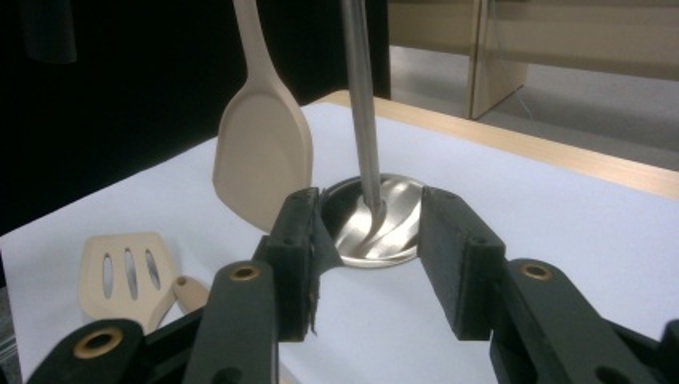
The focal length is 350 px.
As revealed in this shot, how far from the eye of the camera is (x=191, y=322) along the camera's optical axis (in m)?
0.065

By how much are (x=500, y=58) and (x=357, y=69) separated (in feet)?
4.872

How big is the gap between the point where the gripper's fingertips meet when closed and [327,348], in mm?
186

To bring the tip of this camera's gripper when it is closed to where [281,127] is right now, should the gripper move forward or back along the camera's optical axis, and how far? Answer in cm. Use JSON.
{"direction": "forward", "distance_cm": 9.4}

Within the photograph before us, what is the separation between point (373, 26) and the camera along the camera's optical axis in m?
1.262

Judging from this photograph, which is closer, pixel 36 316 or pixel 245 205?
pixel 245 205

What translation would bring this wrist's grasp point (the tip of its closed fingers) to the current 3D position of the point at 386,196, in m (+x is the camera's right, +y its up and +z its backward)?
(0.043, 0.002, -0.266)

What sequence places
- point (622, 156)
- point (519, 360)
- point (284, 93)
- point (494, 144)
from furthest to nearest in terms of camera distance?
point (622, 156) > point (494, 144) > point (284, 93) > point (519, 360)

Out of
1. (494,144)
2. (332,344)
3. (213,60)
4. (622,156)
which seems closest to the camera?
(332,344)

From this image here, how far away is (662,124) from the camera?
1.479 m

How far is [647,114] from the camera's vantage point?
1551 millimetres

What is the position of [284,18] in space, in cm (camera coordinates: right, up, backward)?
(-19.4, 61.5, -122.8)

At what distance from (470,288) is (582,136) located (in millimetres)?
1762

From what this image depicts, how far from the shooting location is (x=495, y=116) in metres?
1.725

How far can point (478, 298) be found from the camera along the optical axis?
7.4 centimetres

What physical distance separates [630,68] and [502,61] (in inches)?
21.49

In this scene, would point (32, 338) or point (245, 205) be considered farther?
point (32, 338)

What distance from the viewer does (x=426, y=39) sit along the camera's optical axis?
160.0 cm

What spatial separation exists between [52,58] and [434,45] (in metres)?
1.643

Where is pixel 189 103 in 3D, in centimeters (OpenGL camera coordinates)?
(-38.8, 23.1, -90.2)

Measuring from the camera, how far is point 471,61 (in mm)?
1555

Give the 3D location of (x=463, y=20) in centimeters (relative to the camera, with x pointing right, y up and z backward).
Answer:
(52.8, 72.9, -146.6)

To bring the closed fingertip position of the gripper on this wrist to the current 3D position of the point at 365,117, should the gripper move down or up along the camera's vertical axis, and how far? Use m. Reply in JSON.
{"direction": "up", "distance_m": 0.070}

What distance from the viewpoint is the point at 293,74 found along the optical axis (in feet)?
4.396

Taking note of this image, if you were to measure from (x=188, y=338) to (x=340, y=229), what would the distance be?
11.37 inches

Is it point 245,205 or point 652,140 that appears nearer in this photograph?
point 245,205

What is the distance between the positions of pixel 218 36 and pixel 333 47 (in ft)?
1.889
